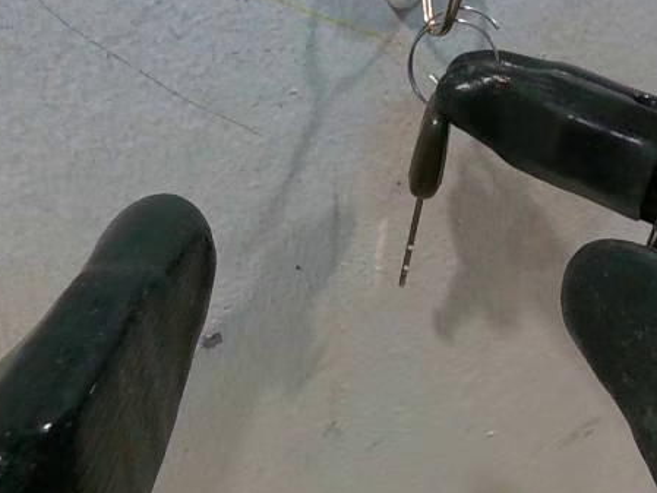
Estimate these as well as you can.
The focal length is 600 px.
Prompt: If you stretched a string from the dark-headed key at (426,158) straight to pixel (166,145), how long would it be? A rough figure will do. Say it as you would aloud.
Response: nine centimetres

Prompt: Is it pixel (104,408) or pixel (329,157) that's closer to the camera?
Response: pixel (104,408)

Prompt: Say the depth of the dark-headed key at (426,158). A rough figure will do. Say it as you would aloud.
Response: twenty centimetres

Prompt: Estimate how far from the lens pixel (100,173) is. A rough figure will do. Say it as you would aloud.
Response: nineteen centimetres

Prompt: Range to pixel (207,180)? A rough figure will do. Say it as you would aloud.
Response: twenty-one centimetres

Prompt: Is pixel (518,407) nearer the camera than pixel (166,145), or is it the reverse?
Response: pixel (166,145)

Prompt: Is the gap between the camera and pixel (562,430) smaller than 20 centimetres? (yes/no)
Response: no

